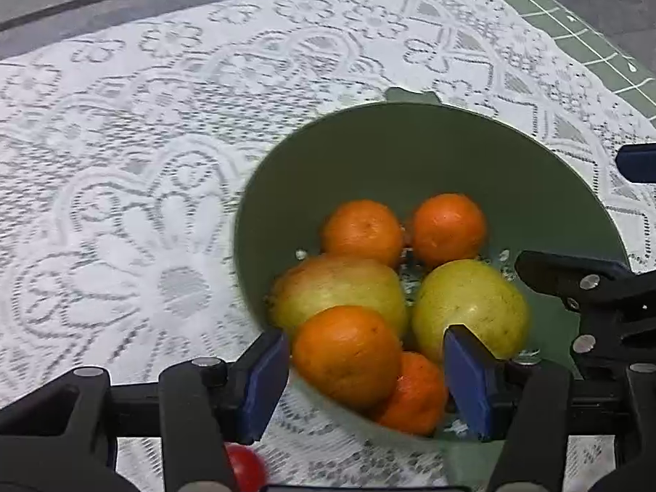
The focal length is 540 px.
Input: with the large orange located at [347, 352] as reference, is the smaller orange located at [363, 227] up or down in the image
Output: Up.
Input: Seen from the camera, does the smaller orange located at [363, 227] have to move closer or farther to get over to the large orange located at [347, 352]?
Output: Closer.
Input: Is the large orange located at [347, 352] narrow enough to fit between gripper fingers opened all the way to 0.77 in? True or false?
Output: False.
